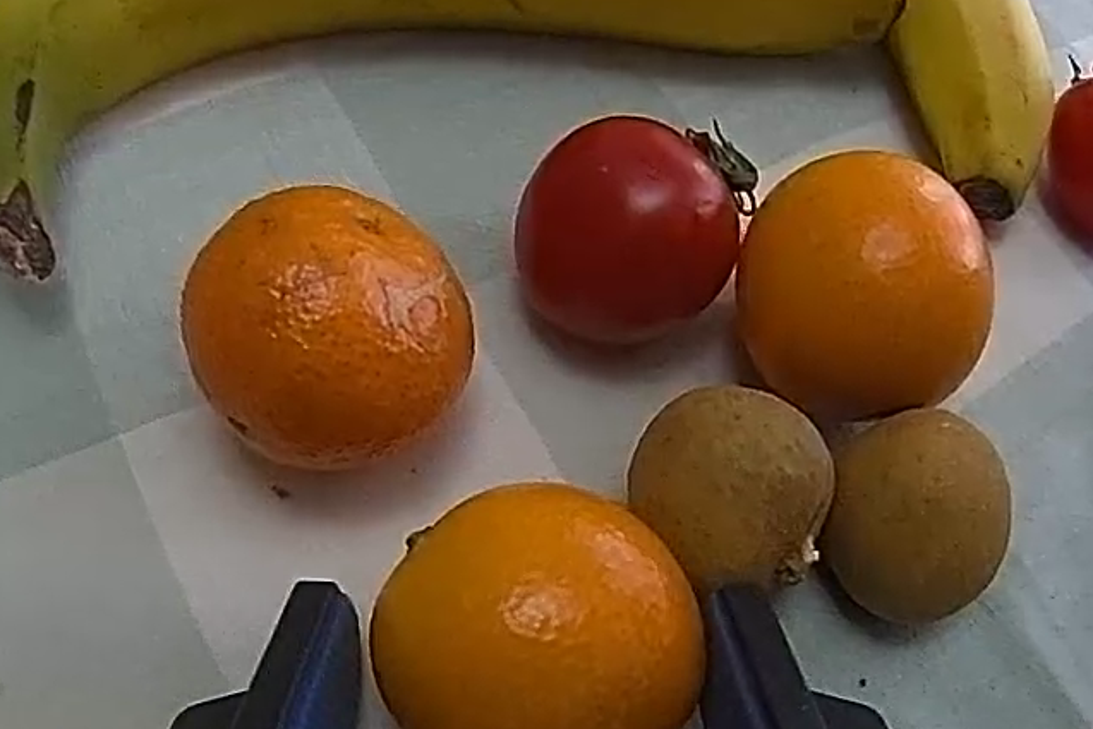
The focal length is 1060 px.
check: width of the tomato at [628, 210] < 0.05m? (yes/no)
Answer:
Yes.
I'm wondering how far the small brown fruit at [923, 505] is from the tomato at [628, 210].
Answer:
0.055m.
Estimate how far from the lens the tomato at [628, 210] is.
Answer:
0.142m.
